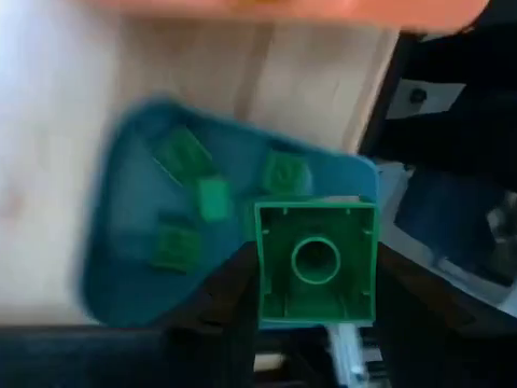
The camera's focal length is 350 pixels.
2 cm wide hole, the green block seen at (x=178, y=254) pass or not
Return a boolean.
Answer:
False
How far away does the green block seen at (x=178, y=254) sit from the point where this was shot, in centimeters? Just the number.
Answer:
30.2
